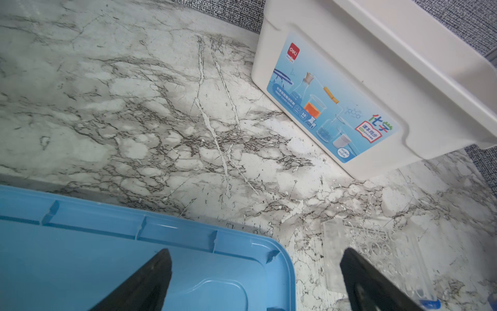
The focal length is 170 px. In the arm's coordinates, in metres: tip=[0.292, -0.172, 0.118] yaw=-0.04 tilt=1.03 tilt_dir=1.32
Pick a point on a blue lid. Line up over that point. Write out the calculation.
Blue lid: at (75, 245)
Spot straight below the gripper: (220, 264)
Error right in the picture ≈ -0.128 m
Error up in the picture ≈ 0.015 m
Picture right, in the arm's axes = (cos(yaw), sin(yaw)) = (cos(-0.04), sin(-0.04)) = (0.999, -0.040)
Picture up, in the arm's axes = (-sin(yaw), cos(yaw)) = (0.040, 0.999)
Move = error right * picture right + error up * picture up = -0.128 * (0.999, -0.040) + 0.015 * (0.040, 0.999) = (-0.127, 0.020) m
Goal = tip + move = (0.292, -0.172) + (-0.127, 0.020) = (0.165, -0.152) m
Distance to move = sqrt((-0.127)^2 + 0.020^2) = 0.129 m
Lined up to begin with (within 0.02 m)? 0.129 >= 0.02, so no
